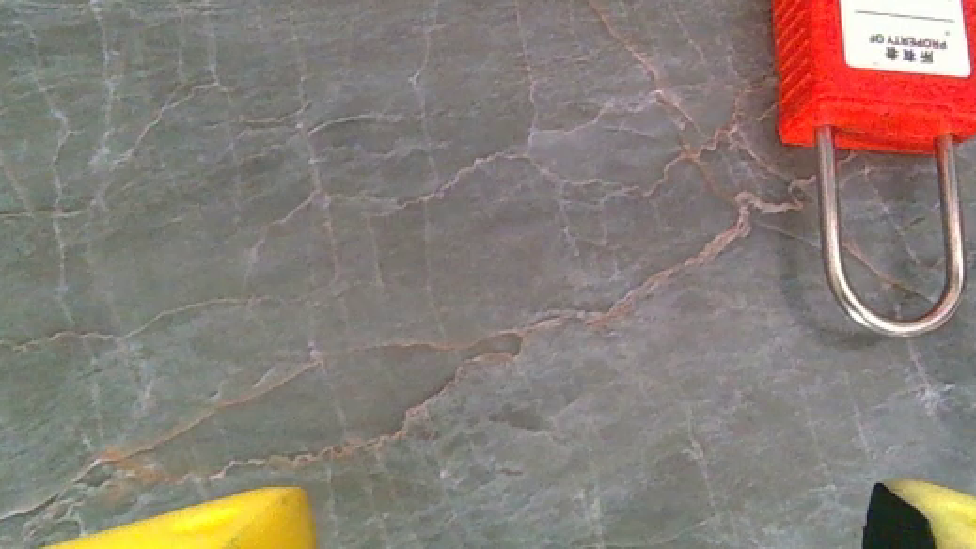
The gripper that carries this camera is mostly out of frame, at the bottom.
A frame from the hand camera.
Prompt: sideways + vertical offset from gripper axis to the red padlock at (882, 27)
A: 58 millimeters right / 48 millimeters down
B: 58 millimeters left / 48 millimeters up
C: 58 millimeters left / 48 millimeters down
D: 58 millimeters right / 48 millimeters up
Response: D

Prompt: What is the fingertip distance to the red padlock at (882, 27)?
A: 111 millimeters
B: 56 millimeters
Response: A

